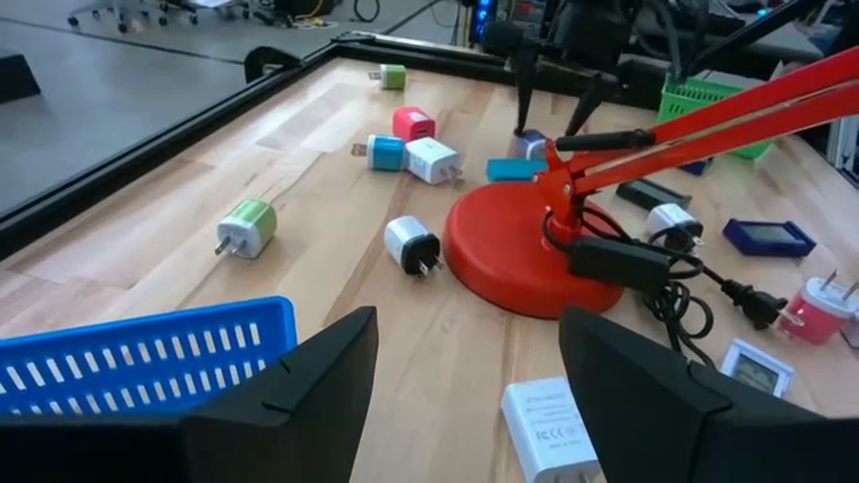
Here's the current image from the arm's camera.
direction to move the blue-and-white power adapter located at (383, 149) to reach the blue basket located at (148, 364), left or right: left
With the blue-and-white power adapter located at (383, 149) as reference, camera depth of the blue basket located at (148, 364): closer.
In this shot, the vertical image direction of the blue basket located at (148, 364) with respect to the blue-and-white power adapter located at (383, 149) is down.
